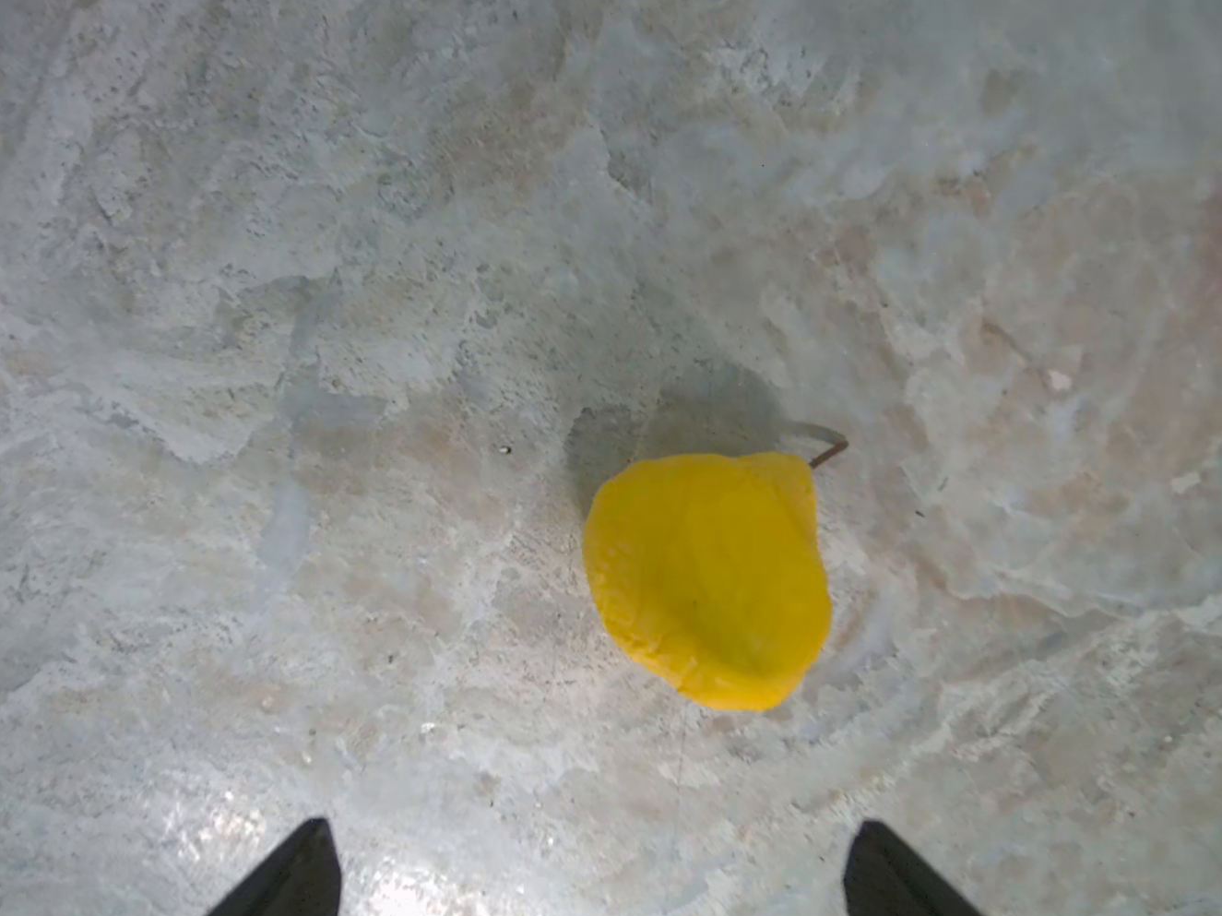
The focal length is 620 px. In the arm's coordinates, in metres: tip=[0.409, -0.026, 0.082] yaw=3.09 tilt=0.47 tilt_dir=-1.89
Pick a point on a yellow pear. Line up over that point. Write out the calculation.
Yellow pear: at (706, 580)
Spot straight below the gripper: (548, 691)
Gap right in the image ≈ 0.026 m
Gap up in the image ≈ 0.034 m
Image right, in the arm's axes = (cos(yaw), sin(yaw)) = (cos(3.09), sin(3.09)) = (-0.999, 0.052)
Image up, in the arm's axes = (-sin(yaw), cos(yaw)) = (-0.052, -0.999)
Move = gap right × image right + gap up × image up = 0.026 × (-0.999, 0.052) + 0.034 × (-0.052, -0.999) = (-0.028, -0.033) m
Target = tip + move = (0.409, -0.026) + (-0.028, -0.033) = (0.381, -0.059) m
Length of the move = √((-0.028)² + (-0.033)²) = 0.043 m
Lined up before the move (within 0.02 m)? 0.043 ≥ 0.02, so no
